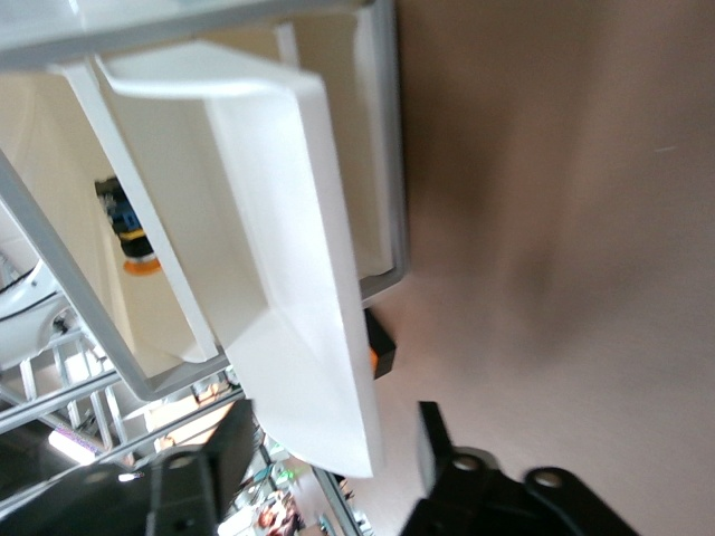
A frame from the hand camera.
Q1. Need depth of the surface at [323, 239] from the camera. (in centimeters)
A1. 19.7 cm

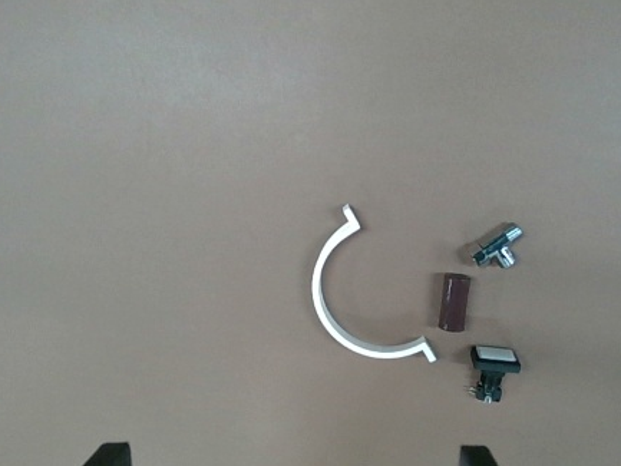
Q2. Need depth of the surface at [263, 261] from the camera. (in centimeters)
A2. 64.3 cm

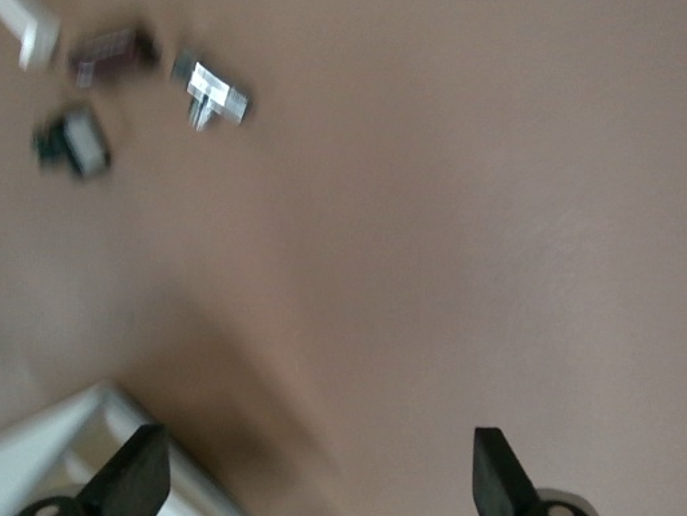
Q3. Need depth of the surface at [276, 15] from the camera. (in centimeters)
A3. 35.0 cm

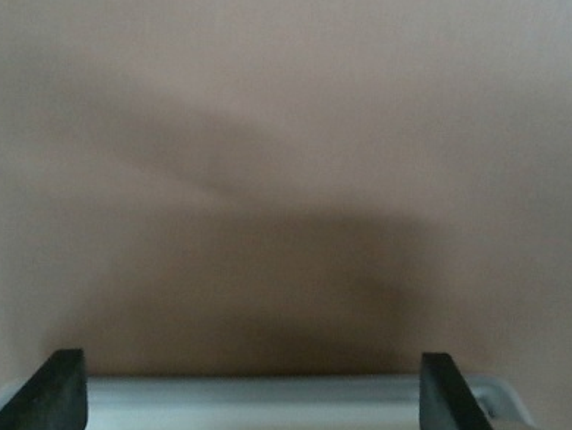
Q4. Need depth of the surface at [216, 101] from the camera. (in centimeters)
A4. 25.3 cm

